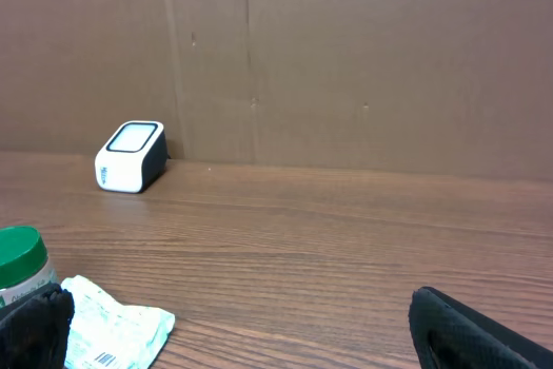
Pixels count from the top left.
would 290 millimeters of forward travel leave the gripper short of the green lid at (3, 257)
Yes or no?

No

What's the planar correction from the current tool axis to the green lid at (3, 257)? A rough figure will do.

207 millimeters left, 109 millimeters down

